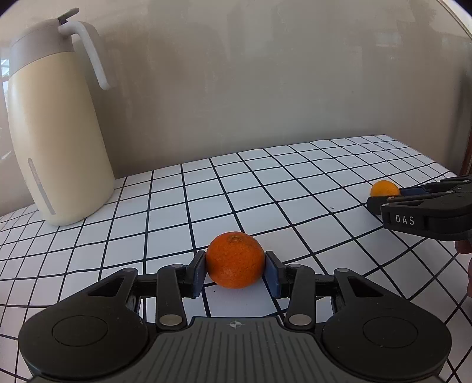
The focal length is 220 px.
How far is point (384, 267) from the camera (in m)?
0.15
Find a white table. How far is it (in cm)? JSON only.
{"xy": [265, 188], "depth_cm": 26.8}
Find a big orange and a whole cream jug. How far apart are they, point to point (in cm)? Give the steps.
Big orange: at (235, 259), depth ≈ 13.2 cm
Whole cream jug: at (56, 126), depth ≈ 17.6 cm
Gap in the image plane ≈ 23.7 cm
Depth gap = 17.6 - 13.2 = 4.4 cm
Straight-line distance = sqrt(gap in the image plane^2 + depth gap^2) = sqrt(23.7^2 + 4.4^2) = 24.1 cm
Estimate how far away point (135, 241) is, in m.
0.21
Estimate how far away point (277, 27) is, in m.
0.28
